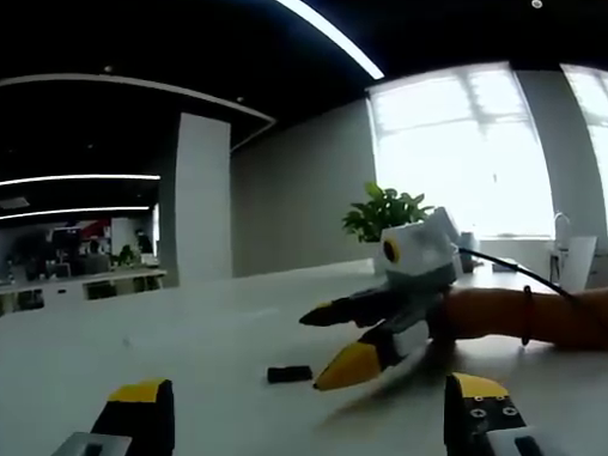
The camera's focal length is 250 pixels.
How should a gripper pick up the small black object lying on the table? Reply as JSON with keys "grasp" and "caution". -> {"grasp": "close the fingertips across its narrow sides", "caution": "come down slowly, as it lies low on the tabletop"}
How far from the camera would you say the spot at (391, 204) is, in feet? -> Around 3.1 feet.
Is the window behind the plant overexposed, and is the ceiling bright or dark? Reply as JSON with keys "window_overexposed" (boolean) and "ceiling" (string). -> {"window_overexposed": true, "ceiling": "dark"}
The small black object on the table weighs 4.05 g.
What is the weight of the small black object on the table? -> 4.05 g
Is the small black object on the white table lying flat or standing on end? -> It is lying flat on the table.
